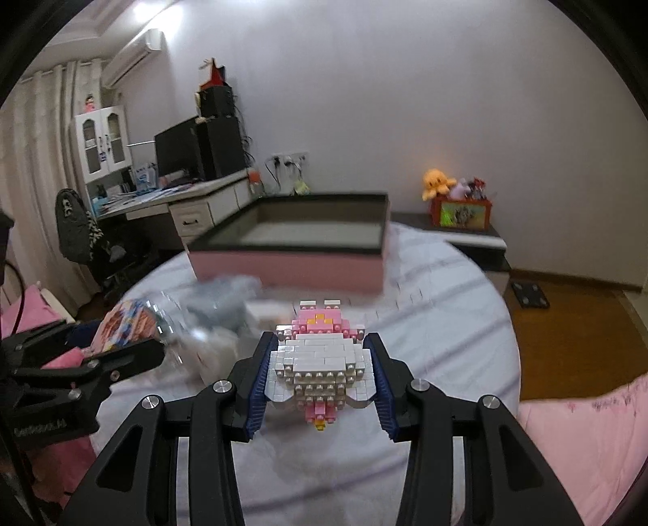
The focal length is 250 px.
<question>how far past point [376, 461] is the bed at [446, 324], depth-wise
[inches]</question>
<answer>3.7</answer>
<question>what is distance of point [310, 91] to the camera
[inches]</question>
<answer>44.9</answer>
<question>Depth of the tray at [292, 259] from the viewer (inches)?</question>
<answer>11.2</answer>
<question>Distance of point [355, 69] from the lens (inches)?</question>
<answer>39.6</answer>
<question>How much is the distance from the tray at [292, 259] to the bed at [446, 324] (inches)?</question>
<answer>7.1</answer>
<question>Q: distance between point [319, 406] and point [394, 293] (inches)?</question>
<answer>8.1</answer>
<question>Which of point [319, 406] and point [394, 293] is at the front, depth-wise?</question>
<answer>point [319, 406]</answer>
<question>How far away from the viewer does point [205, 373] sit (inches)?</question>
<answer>6.6</answer>
